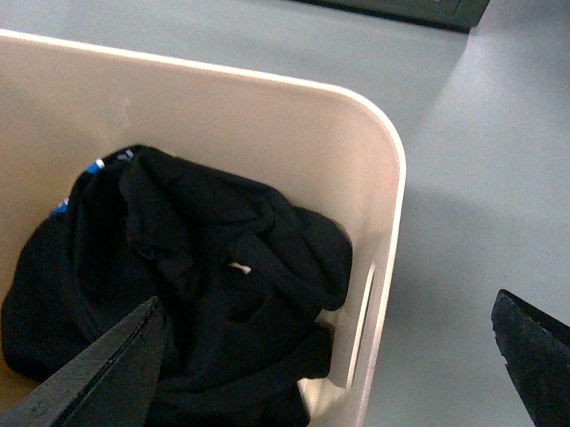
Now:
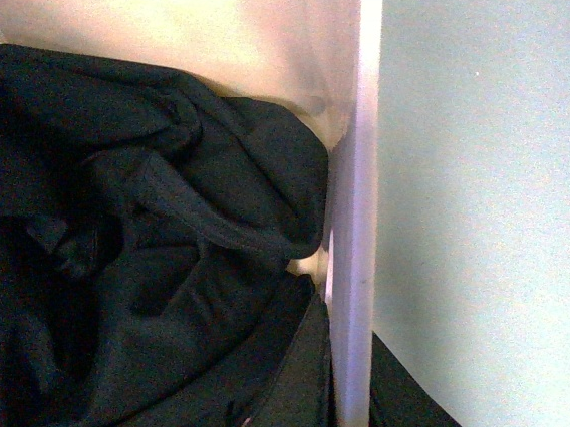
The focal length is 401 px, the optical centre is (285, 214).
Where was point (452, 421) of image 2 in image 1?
on the gripper
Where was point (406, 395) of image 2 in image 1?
on the gripper
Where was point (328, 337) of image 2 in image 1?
on the gripper
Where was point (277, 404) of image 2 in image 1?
on the gripper
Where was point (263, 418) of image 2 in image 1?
on the gripper
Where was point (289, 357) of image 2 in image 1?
on the gripper
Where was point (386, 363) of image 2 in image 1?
on the gripper
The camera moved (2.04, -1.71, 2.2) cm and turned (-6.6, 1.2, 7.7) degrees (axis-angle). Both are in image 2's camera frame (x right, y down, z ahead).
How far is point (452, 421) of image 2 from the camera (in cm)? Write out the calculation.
In image 1: it moves with the camera, so can't triangulate
Depth ~ 6.2 cm
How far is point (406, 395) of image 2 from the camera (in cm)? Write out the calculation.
In image 1: it moves with the camera, so can't triangulate
Depth ~ 6.8 cm
